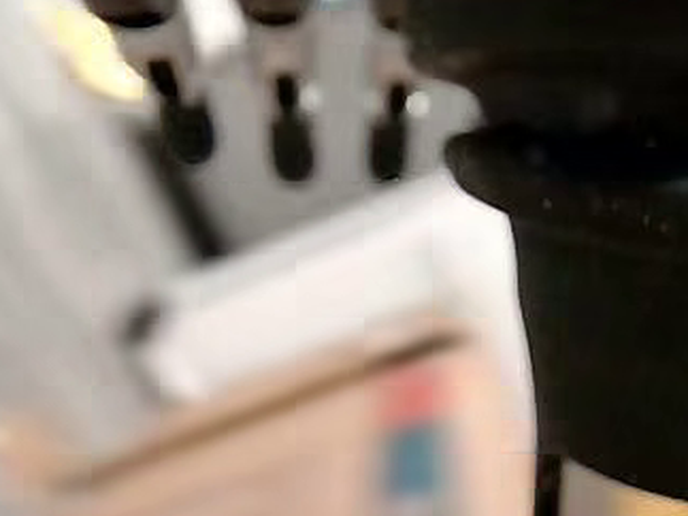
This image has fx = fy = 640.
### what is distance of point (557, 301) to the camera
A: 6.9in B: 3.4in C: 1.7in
B: 3.4in

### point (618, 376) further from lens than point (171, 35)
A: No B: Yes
A: No

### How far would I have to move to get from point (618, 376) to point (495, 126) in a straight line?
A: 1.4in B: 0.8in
A: 1.4in

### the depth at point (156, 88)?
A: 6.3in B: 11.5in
A: 6.3in

